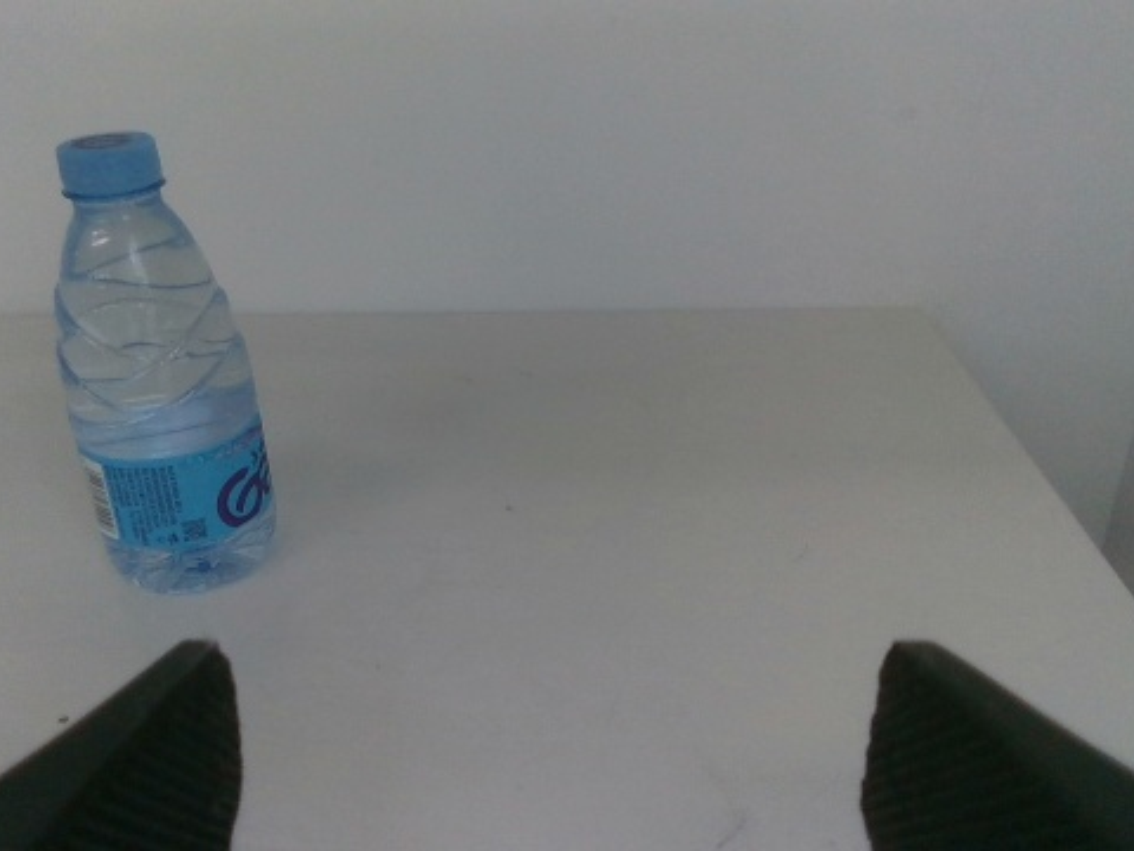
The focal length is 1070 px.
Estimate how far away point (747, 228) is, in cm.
62.2
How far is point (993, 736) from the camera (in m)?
0.092
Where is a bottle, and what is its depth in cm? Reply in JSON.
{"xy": [157, 377], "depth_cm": 36.4}
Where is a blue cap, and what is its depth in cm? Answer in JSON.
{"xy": [109, 161], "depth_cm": 33.7}
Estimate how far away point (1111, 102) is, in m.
0.576
